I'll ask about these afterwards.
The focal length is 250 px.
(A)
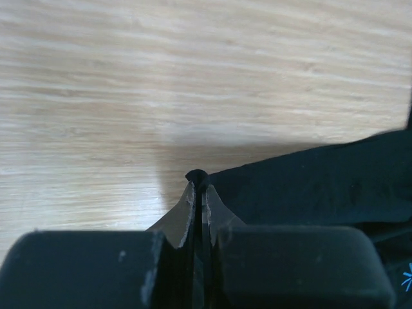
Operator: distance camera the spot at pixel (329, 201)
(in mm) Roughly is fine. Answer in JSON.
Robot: {"result_mm": 321}
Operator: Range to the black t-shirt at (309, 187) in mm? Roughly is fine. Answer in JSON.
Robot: {"result_mm": 314}
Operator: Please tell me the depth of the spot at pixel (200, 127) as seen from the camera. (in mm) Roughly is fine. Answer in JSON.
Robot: {"result_mm": 266}
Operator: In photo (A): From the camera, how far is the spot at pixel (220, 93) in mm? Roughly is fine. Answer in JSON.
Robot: {"result_mm": 267}
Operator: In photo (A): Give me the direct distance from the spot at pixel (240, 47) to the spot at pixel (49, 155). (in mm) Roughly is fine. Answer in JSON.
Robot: {"result_mm": 215}
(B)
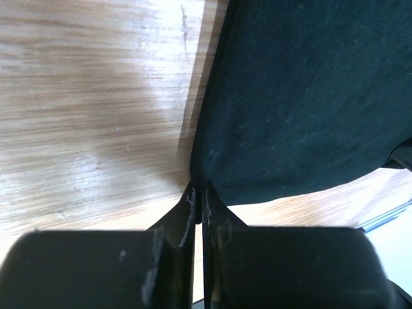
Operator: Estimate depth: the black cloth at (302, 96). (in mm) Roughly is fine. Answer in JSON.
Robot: {"result_mm": 135}
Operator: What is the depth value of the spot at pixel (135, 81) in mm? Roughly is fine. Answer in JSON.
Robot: {"result_mm": 93}
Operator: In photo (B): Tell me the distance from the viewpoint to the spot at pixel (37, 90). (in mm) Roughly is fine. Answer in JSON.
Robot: {"result_mm": 80}
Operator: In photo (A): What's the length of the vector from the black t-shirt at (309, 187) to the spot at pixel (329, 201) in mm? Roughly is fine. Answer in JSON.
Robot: {"result_mm": 35}
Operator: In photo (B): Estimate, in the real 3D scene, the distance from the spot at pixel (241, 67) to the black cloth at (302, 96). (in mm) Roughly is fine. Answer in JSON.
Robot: {"result_mm": 47}
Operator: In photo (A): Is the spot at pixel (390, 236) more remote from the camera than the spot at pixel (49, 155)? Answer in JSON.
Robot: {"result": true}
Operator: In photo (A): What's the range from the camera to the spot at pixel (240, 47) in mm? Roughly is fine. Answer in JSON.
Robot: {"result_mm": 268}
